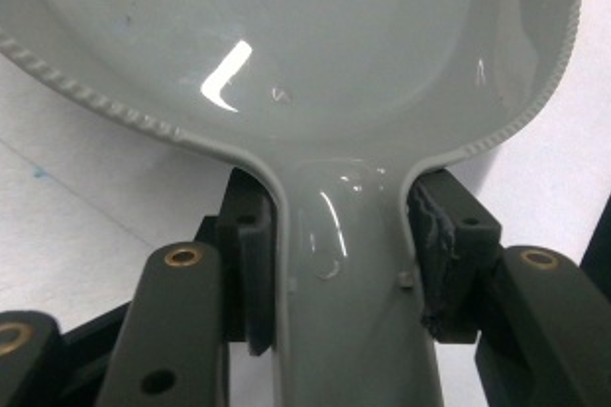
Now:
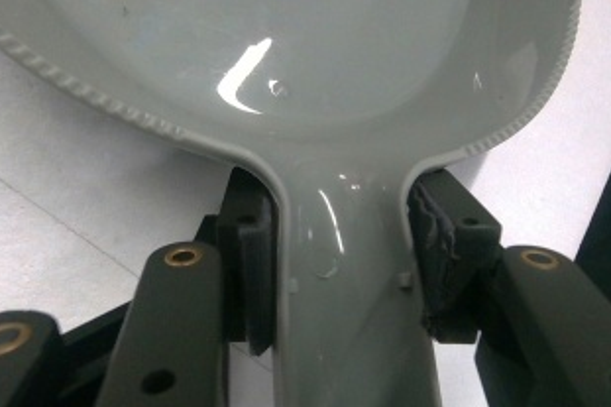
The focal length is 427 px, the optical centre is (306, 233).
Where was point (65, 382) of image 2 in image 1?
on the gripper
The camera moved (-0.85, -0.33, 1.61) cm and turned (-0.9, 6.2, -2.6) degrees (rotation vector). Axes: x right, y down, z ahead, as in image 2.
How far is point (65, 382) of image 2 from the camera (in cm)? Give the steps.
Same point in image 1: it moves with the camera, so can't triangulate
Depth ~ 6.4 cm
